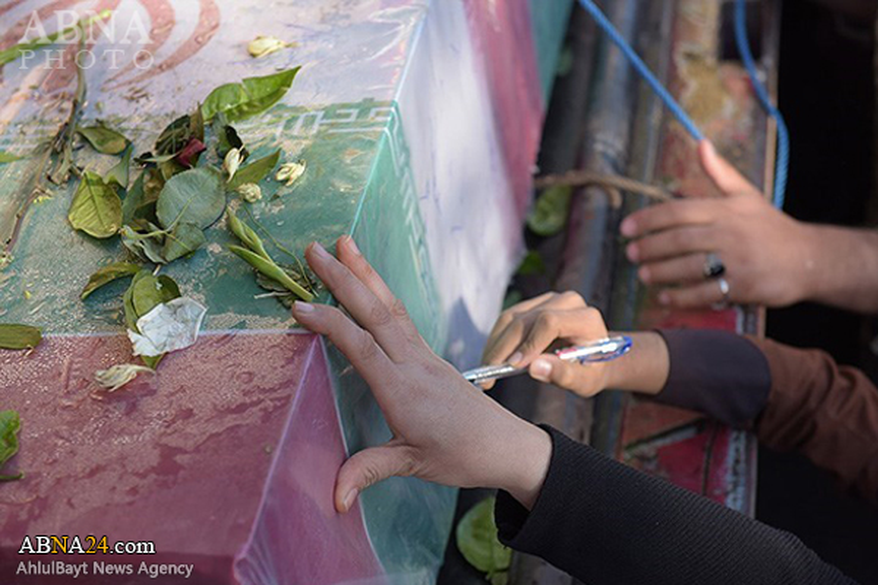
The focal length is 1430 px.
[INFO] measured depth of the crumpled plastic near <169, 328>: 0.843 m
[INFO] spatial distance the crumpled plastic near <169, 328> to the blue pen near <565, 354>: 0.322 m
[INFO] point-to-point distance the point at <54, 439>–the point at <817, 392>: 0.639 m
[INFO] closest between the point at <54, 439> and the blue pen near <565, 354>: the point at <54, 439>
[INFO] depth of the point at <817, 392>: 1.174 m
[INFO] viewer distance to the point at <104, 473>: 0.795 m
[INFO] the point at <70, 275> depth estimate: 0.893 m
